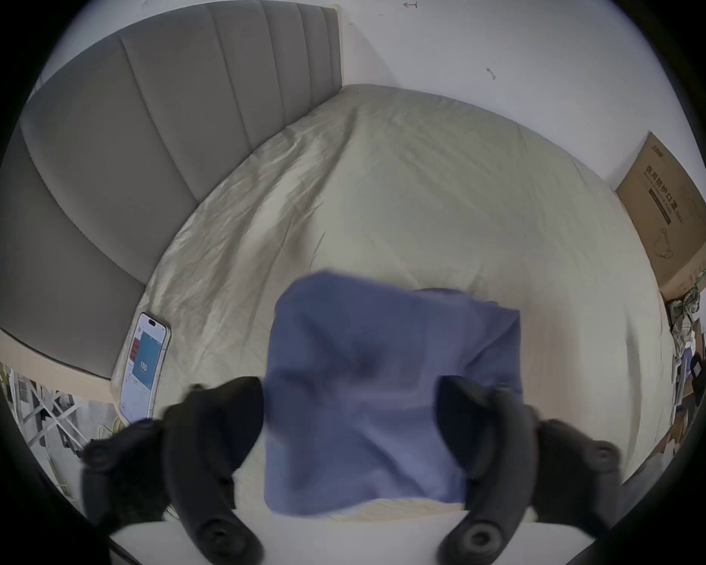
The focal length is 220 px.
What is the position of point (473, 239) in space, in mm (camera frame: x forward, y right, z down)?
(252, 159, -57)

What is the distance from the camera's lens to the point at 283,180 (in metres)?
0.306

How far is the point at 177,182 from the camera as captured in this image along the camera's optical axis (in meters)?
0.235

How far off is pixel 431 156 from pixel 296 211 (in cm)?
27.3

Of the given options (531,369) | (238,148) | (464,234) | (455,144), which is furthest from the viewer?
(455,144)

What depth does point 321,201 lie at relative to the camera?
280 millimetres

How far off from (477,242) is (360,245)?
0.512 feet

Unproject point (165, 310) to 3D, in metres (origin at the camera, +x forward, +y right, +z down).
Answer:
(0.210, -0.247, 0.037)

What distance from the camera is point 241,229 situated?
263mm

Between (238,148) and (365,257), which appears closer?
(365,257)

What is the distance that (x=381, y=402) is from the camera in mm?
160

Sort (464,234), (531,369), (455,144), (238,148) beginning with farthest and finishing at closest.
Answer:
(455,144) > (238,148) > (464,234) > (531,369)

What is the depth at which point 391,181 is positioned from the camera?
0.301 metres

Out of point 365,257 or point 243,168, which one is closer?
point 365,257

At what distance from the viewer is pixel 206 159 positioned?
270 millimetres

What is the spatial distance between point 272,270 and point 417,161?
301 millimetres

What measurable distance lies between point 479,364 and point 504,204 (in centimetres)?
27.6

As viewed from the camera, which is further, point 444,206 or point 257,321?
point 444,206

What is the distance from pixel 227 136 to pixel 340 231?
30.0 centimetres

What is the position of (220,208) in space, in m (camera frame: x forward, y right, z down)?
(0.287, -0.210, -0.118)

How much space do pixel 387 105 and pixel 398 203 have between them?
456 millimetres

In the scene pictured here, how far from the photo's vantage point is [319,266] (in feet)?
0.771

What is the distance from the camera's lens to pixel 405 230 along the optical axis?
25.7 cm
